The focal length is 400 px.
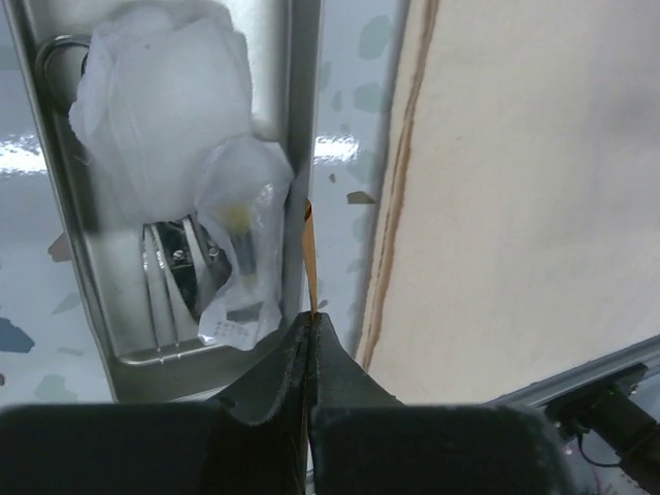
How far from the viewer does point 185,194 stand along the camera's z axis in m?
0.148

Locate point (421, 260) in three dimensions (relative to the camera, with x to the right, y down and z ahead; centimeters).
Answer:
(5.3, 0.6, 25.2)

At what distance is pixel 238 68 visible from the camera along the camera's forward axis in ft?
0.459

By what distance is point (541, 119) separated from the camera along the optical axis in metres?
0.236

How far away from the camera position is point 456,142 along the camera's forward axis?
217 mm

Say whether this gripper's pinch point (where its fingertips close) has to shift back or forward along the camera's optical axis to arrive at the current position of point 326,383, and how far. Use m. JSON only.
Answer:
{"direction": "back", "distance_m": 0.065}

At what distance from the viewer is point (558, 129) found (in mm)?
247

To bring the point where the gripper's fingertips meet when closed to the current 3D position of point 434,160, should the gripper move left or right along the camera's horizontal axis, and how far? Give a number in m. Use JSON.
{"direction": "right", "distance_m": 0.061}

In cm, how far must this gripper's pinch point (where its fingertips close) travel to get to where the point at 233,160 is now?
6.7

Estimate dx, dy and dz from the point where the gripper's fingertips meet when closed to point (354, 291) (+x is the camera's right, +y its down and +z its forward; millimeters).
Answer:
(19, 0, 99)

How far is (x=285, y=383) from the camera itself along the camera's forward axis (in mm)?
84

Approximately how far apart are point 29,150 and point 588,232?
0.364 m

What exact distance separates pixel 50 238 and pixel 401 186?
162mm

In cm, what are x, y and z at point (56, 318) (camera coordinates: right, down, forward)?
(-12.4, 3.0, 17.5)

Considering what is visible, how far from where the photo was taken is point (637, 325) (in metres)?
0.485

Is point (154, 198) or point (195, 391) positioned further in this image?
point (195, 391)

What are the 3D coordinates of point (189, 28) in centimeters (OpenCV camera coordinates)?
(-4.6, -6.9, 12.4)

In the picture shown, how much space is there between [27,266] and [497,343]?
337 millimetres

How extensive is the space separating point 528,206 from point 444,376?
160 millimetres

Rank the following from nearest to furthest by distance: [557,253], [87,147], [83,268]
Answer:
[87,147] → [83,268] → [557,253]

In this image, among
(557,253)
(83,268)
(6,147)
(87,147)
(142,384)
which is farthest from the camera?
(557,253)

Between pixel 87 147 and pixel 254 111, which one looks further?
pixel 254 111

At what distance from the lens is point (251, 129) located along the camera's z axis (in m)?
0.153

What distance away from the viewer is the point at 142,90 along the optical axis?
0.118 meters

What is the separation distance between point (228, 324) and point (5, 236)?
0.096 metres

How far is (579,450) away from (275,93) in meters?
0.687
